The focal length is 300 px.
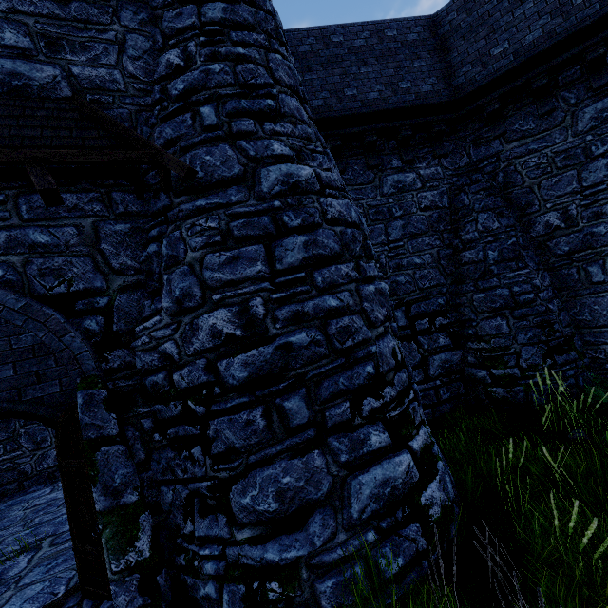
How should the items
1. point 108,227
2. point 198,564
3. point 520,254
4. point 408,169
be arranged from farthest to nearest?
point 408,169 > point 520,254 > point 108,227 > point 198,564

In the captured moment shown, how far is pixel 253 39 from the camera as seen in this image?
16.1 feet

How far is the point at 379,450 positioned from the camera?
12.6 feet

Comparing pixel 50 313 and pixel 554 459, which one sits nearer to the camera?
pixel 50 313

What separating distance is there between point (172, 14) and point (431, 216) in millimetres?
6956

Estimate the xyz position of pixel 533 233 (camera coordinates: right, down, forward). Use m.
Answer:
(5.97, -1.84, 7.91)

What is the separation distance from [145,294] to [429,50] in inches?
381

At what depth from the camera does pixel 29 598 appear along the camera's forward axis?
448cm

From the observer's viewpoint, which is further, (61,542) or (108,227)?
(61,542)

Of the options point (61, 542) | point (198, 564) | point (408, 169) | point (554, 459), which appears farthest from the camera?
point (408, 169)

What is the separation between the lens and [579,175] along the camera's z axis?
730 cm

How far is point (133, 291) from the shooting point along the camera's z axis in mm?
4102

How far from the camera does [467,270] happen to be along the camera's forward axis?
7895mm

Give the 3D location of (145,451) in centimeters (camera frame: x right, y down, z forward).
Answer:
(-202, 189, 389)

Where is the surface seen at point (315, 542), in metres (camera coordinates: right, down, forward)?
(0.13, 2.60, 3.31)

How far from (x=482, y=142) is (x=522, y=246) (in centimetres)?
318

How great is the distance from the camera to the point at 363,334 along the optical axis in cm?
408

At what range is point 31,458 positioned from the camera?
31.2 feet

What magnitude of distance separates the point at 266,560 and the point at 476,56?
37.3 feet

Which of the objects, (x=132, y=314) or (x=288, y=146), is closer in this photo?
(x=132, y=314)

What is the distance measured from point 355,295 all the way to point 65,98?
15.7 ft

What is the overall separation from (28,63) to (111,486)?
18.1 feet

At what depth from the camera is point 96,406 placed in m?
3.62
